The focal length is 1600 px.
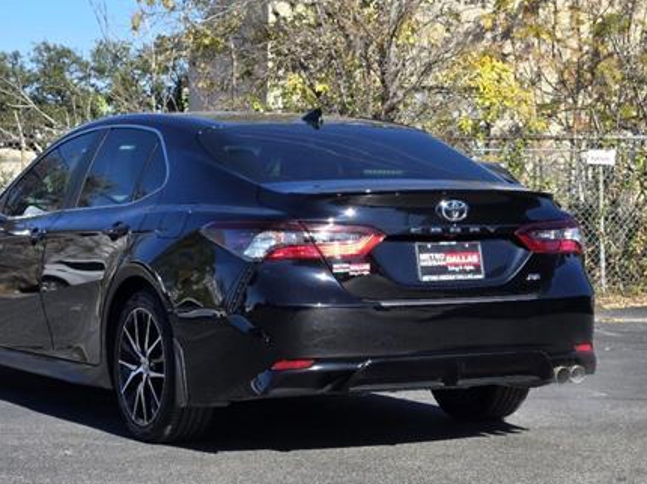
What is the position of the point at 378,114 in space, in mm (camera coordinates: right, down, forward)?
(572, -1326, 16802)

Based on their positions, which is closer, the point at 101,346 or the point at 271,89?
the point at 101,346

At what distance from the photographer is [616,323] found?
14085 millimetres

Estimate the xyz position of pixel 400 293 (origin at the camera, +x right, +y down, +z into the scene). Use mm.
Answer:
(335, 225, 6959)

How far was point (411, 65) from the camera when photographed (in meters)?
17.0

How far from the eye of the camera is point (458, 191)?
715cm

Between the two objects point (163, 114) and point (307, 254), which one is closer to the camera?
point (307, 254)

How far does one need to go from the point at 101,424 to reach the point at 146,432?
2.49ft

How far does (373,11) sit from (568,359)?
10.5m

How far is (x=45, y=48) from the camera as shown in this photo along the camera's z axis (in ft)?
177

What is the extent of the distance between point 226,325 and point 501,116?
1199 cm

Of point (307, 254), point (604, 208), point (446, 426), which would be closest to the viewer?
point (307, 254)

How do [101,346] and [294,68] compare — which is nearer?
[101,346]

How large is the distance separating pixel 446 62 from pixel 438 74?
211mm

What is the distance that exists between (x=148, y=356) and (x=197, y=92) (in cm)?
1263

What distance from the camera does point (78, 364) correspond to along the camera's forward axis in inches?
322

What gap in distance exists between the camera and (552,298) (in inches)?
290

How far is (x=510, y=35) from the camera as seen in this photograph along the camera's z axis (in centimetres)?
2398

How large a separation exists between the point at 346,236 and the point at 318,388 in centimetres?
66

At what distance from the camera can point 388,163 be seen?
7774 millimetres

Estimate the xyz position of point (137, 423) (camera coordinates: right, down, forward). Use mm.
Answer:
(-882, 861, 7572)

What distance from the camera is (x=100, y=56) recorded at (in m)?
19.0

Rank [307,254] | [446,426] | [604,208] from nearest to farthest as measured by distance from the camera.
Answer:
[307,254] → [446,426] → [604,208]
